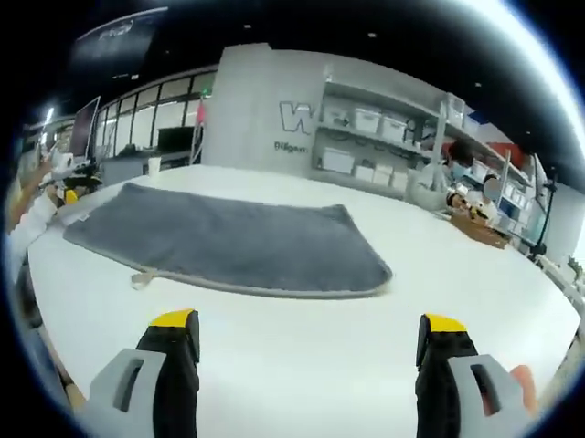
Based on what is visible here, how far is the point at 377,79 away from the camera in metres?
2.08

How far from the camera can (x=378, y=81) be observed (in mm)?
2085

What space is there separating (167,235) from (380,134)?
2218 millimetres

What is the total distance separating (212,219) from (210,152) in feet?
8.99

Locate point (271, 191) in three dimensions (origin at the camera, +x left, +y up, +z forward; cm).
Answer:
(12.1, 13.7, 69.9)

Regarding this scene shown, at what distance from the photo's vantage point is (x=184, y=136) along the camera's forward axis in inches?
114.90

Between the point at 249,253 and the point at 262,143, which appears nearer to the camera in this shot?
the point at 249,253

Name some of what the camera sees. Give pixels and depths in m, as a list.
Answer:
- flat towel [219, 242]: 0.301 m

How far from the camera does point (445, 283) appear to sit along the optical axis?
0.30 m

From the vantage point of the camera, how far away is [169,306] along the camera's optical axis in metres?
0.17

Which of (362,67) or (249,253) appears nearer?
(249,253)

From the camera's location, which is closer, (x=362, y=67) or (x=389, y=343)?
(x=389, y=343)

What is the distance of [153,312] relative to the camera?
14.8 centimetres

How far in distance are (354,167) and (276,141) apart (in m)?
1.17

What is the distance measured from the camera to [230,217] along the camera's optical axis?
1.300ft

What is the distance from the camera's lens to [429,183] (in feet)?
3.70

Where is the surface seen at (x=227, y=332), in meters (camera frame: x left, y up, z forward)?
(0.076, -0.103, 0.160)

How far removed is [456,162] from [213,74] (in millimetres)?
4062
